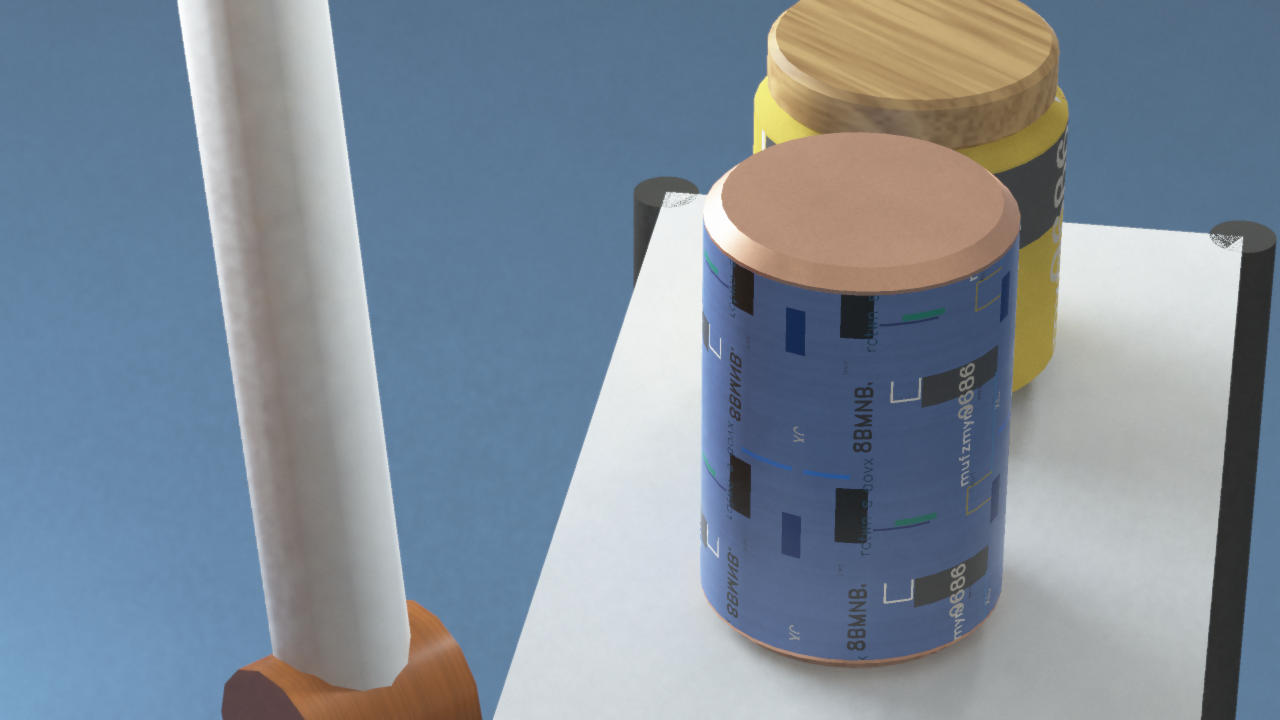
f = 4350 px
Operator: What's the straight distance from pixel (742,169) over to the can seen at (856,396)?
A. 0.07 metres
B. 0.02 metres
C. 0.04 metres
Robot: A
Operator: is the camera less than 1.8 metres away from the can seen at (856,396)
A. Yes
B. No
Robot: A
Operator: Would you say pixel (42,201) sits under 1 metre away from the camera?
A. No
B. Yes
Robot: A
